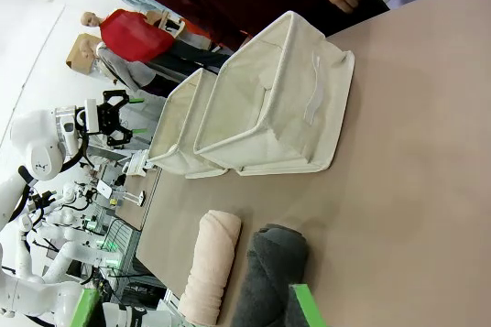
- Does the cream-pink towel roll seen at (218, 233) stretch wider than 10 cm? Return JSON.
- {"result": false}
